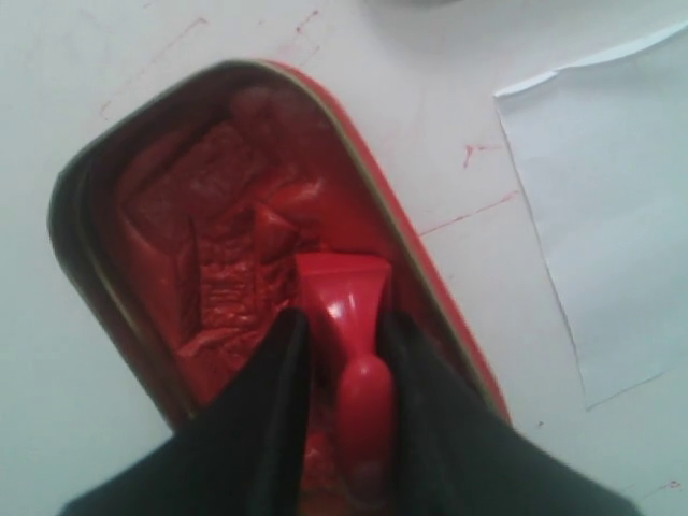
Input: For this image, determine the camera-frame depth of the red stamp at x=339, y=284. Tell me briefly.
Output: About 4.4 inches from the camera.
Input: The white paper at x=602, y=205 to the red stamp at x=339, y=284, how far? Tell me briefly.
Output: About 4.6 inches apart.
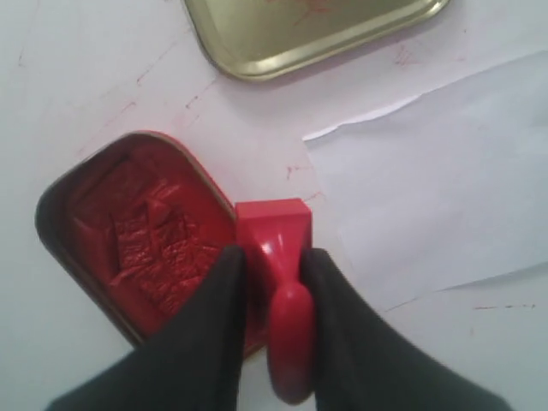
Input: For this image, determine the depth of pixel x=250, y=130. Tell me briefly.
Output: About 9.0 inches from the camera.
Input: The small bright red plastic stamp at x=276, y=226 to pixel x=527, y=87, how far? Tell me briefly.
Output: About 7.5 inches apart.
